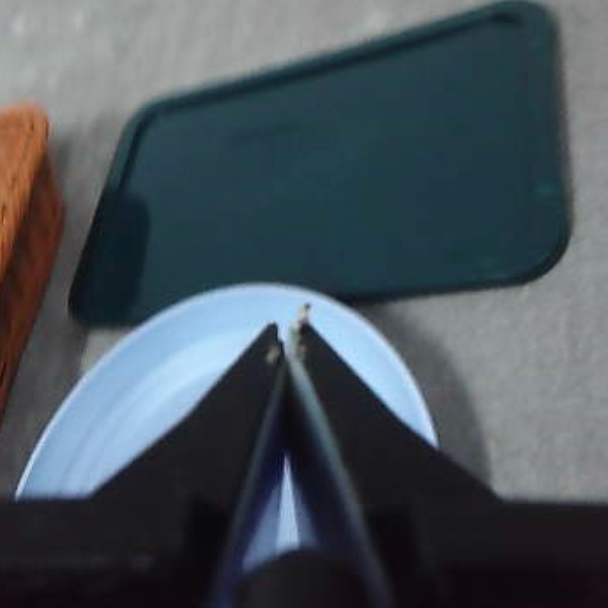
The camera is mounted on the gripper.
The black tray located at x=327, y=167 is on the left or the right of the end effector?
Answer: Right
How close are the fingertips to the plate located at x=170, y=387, distance-wise (cm)?
Answer: 26.4 centimetres
How far in front of the end effector tip, along its axis, is the black tray located at x=327, y=167 (cm)?
Answer: 27.7 centimetres
